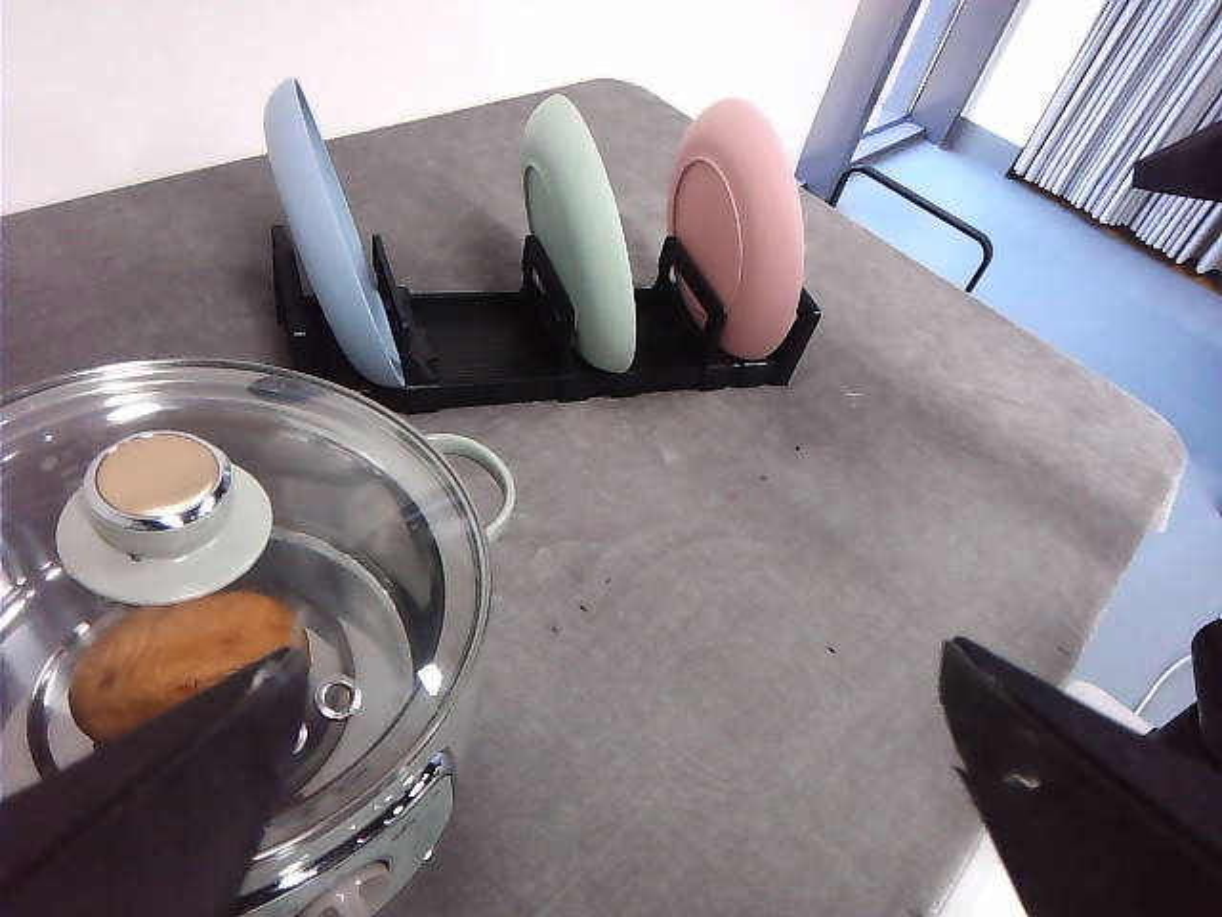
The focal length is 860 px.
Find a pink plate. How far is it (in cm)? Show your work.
Location: (736, 211)
Opposite edges: (736, 100), (736, 354)
Size in pixels = 354 - 100 = 254 px
Real size ~ 19.1 cm
Depth = focal length * real size / size in pixels = 860 * 19.1 / 254 = 64.7 cm
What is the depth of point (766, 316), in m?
0.662
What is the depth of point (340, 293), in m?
0.508
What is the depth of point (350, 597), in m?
0.469
